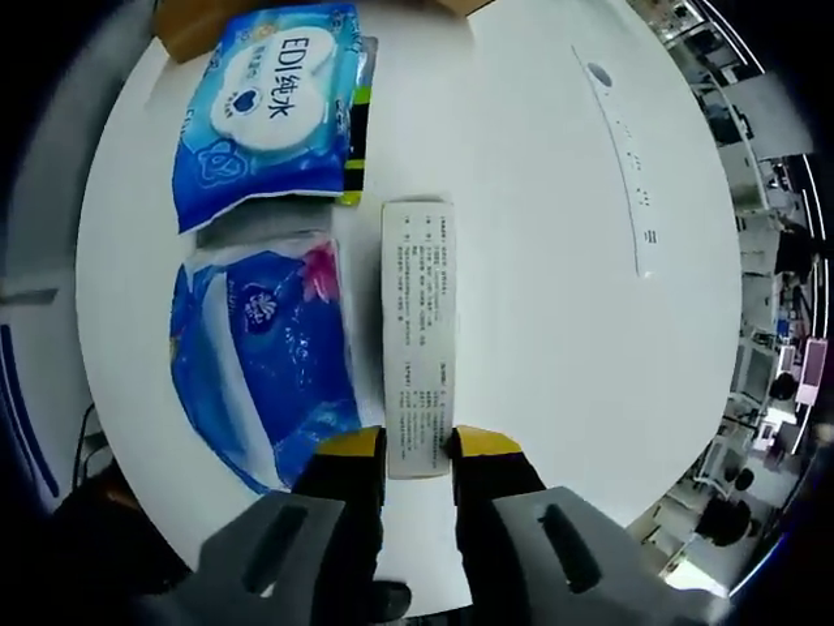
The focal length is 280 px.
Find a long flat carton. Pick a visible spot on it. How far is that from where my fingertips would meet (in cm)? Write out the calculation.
Where the fingertips would meet: at (441, 420), depth ≈ 12.8 cm
Long flat carton: at (420, 333), depth ≈ 10.1 cm
Ahead = object depth − fingertip depth = 10.1 − 12.8 = -2.7 cm
Right of the fingertips ≈ -1.1 cm
Down from the fingertips ≈ -4.6 cm
Distance = √(ahead² + right² + down²) = √((-2.7)² + (-1.1)² + (-4.6)²) = 5.4 cm
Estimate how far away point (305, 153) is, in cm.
11.3
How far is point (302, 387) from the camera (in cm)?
10.3
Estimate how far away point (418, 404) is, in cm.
10.3
